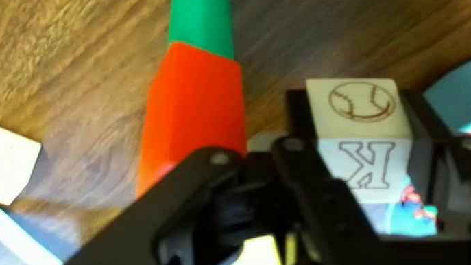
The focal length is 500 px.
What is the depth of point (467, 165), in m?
0.12
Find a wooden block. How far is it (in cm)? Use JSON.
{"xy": [361, 122], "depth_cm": 15.0}
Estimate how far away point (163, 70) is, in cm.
19.2
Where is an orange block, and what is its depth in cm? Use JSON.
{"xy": [193, 119], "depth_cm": 16.3}
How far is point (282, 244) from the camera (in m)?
0.12
